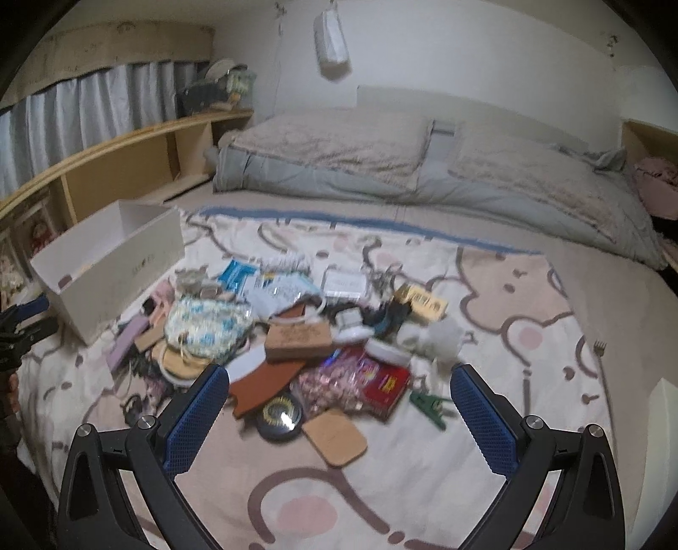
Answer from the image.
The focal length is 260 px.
Operator: Pixel (280, 145) is how far from the camera?
Robot: 0.788 m
Operator: Camera distance of pixel (350, 505)?
Robot: 0.163 m
Operator: Distance of pixel (481, 251) from camera < 0.2 m? Answer yes or no.
Robot: no
Operator: Tell me how far into the scene pixel (490, 96) sits, measured from the camera.
Robot: 0.757 m
Operator: As seen in the photo, which lies farther from the camera: pixel (287, 250) or pixel (444, 182)?
Robot: pixel (444, 182)
Operator: Camera distance of pixel (338, 259)?
Robot: 0.464 m
